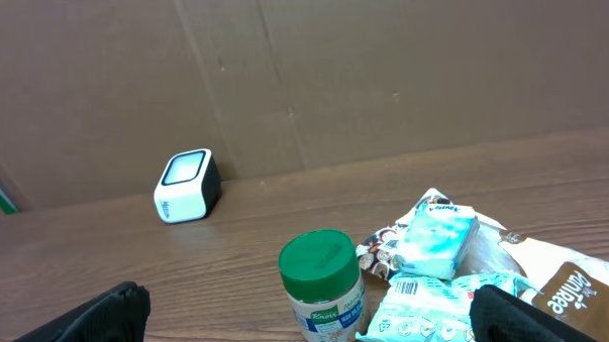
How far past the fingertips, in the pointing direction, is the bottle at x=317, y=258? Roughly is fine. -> I'd say 143 mm.
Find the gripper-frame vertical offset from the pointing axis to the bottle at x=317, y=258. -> Move 97 mm down.
